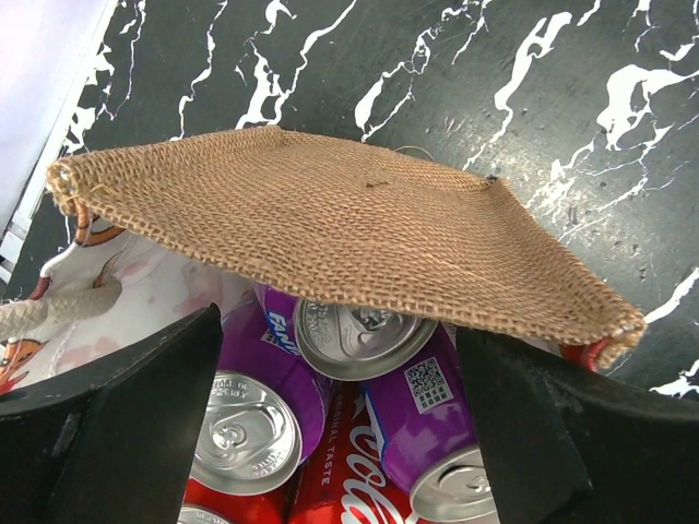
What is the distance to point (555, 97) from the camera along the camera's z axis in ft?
0.703

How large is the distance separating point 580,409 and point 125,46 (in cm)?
27.6

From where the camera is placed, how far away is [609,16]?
0.202m

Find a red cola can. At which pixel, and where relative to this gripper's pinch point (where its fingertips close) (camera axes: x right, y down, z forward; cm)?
(355, 469), offset (0.8, 6.6, 2.7)

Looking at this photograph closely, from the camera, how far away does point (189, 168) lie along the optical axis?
0.441ft

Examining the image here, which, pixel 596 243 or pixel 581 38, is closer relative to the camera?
pixel 581 38

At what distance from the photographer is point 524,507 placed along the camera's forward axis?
9.2cm

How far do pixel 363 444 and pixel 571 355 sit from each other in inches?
4.56

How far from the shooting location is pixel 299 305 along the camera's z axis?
0.438 feet

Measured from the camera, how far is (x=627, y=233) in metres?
0.226

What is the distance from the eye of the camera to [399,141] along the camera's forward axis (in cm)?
23.1

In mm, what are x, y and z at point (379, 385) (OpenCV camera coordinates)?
(15, 47, 165)

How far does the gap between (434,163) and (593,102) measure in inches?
3.29

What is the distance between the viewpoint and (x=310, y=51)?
22.6 cm

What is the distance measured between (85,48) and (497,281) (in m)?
0.262

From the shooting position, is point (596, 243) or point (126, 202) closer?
point (126, 202)

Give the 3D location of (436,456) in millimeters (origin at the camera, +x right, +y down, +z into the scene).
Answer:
(31, 64, 141)

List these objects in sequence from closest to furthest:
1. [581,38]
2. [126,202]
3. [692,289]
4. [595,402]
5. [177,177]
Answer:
[595,402] → [126,202] → [177,177] → [581,38] → [692,289]
